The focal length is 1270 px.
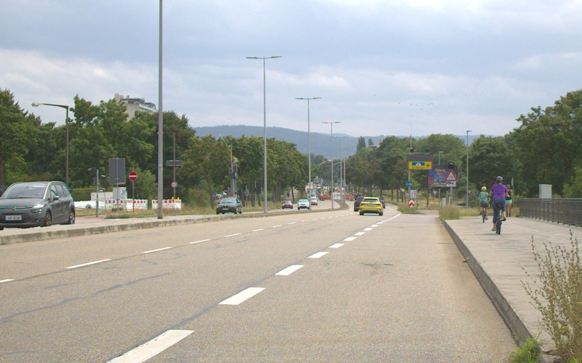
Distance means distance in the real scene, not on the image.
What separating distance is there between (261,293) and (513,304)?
12.8ft

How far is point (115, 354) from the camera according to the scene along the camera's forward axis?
11010 millimetres

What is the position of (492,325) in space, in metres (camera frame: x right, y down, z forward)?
(2.26, 1.61, 14.24)

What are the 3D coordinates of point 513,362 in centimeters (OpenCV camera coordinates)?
(195, 158, 1119)

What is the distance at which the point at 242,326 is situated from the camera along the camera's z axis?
13.5 meters

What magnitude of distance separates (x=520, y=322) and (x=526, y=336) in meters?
1.51

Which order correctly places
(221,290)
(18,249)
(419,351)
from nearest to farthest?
(419,351) < (221,290) < (18,249)

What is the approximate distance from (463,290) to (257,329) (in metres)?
6.78

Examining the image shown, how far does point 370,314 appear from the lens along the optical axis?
1515cm

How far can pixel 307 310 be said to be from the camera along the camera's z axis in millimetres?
15458

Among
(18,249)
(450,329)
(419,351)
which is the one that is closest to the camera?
(419,351)

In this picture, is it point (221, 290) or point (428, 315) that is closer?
point (428, 315)

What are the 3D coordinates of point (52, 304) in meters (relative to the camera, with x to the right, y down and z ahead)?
(-2.88, 1.48, 15.36)

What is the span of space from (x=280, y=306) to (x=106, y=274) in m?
5.87

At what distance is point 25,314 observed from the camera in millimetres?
14112

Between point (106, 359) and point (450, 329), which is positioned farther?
point (450, 329)

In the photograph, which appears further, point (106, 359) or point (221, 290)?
point (221, 290)

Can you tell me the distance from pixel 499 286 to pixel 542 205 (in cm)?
4963

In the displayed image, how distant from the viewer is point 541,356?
1064 cm

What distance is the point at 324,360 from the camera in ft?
36.1

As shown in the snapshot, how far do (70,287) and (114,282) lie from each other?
4.01ft

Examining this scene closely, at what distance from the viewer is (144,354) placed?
11338mm

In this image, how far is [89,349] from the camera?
11322 mm
